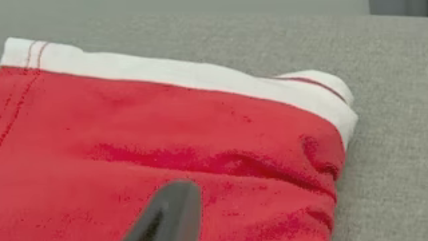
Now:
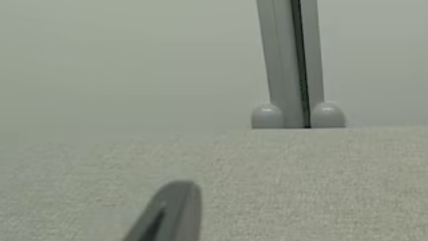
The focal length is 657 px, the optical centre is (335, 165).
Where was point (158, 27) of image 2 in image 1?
out of view
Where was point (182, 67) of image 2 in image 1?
out of view
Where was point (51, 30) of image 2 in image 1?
out of view
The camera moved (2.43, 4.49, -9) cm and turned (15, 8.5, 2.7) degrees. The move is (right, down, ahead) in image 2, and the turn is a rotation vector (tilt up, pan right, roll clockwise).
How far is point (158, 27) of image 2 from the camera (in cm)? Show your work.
Same point in image 1: out of view, so can't triangulate
Depth ≈ 71.8 cm
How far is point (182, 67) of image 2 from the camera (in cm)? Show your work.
Same point in image 1: out of view, so can't triangulate
Depth ≈ 74.0 cm
